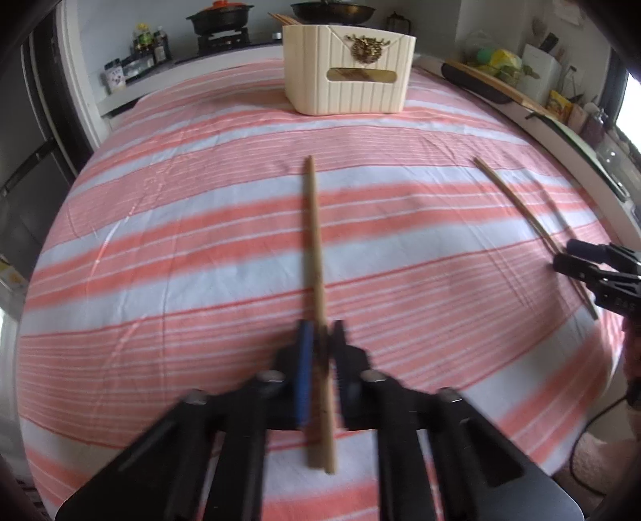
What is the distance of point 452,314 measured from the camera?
132mm

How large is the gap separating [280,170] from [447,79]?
684mm

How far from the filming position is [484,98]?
409 millimetres

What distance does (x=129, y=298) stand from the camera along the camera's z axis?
0.131 meters

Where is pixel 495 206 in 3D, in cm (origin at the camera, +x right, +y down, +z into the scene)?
(17.3, -5.8, 19.2)

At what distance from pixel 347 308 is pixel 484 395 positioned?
9.7 centimetres

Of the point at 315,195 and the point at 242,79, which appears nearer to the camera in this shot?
the point at 315,195

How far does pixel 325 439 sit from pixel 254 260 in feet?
0.360

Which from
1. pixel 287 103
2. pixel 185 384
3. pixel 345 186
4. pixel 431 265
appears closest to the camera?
pixel 185 384

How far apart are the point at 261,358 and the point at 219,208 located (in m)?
0.118

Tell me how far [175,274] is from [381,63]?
0.318m

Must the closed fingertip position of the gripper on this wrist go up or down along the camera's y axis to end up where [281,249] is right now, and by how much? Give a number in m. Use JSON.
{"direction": "up", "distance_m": 0.045}

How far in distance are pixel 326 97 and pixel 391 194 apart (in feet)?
0.559

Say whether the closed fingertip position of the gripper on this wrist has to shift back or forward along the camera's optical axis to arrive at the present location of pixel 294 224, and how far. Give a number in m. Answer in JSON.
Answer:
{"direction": "forward", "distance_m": 0.037}

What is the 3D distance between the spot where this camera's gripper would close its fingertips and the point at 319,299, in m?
0.017

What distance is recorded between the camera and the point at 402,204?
0.183 metres

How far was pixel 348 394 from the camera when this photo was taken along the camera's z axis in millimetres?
69

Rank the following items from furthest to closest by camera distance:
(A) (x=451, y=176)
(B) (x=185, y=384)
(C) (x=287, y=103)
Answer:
(C) (x=287, y=103) → (A) (x=451, y=176) → (B) (x=185, y=384)

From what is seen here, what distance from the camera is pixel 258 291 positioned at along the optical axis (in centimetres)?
13.9

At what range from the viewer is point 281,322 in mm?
129

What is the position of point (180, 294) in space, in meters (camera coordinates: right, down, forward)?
(-0.085, 0.018, 0.135)

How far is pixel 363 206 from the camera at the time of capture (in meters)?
0.180

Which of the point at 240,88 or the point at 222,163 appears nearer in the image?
the point at 222,163

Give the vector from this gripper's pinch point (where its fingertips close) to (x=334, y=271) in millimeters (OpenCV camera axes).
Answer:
(10, -31, 18)

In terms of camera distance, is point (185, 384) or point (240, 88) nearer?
point (185, 384)

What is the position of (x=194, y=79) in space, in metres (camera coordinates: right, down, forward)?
(-0.323, -0.486, 0.450)

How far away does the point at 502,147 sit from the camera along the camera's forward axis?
27.3 cm
